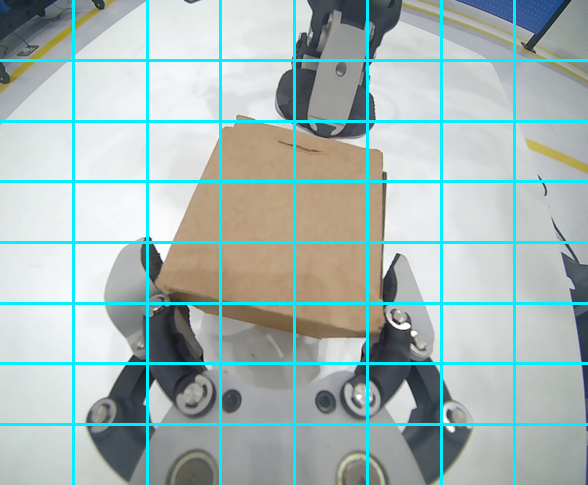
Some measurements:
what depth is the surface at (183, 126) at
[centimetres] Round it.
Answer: ~20 centimeters
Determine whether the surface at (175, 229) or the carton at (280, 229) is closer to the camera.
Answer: the carton at (280, 229)
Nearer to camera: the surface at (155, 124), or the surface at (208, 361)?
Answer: the surface at (208, 361)
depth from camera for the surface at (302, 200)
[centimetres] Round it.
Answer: ~10 centimeters
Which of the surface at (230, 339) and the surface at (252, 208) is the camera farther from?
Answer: the surface at (230, 339)
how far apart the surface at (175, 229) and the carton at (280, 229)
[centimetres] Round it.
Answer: ~11 centimeters
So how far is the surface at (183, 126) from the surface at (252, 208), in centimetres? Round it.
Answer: ~17 centimeters
